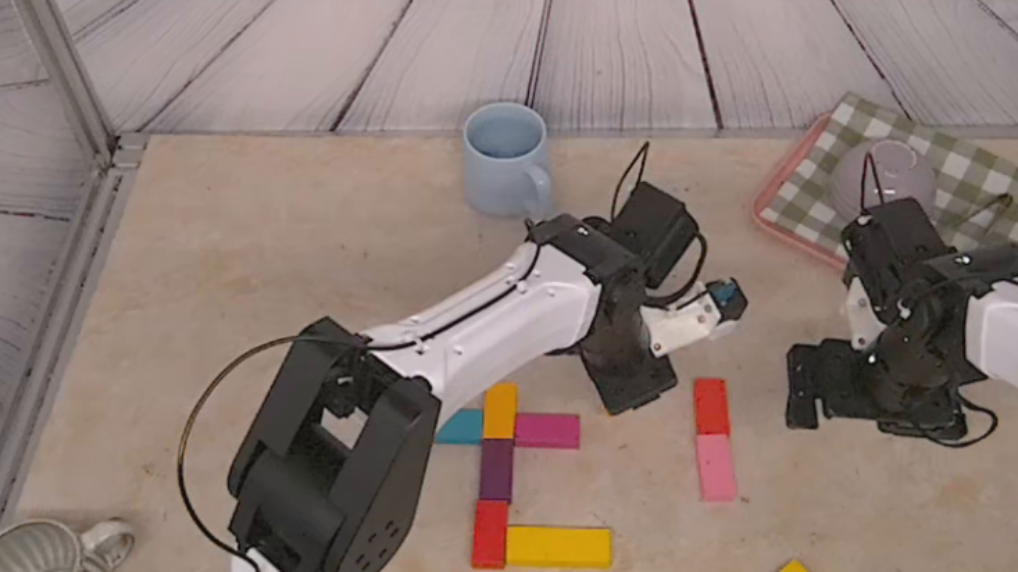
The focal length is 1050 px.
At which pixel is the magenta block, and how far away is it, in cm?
(536, 431), 98.4 cm
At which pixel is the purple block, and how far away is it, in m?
(496, 454), 0.962 m
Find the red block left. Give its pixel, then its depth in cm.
(489, 518), 93.7 cm
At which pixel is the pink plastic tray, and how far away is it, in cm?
(800, 156), 120.7 cm
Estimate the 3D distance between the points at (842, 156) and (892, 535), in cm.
43.6
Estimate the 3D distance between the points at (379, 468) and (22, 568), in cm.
37.6
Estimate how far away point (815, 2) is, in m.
1.146
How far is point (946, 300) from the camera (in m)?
0.659
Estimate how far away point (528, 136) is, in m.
1.149
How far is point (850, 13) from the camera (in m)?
1.156
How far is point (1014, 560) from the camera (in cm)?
90.3
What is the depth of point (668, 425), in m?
0.992
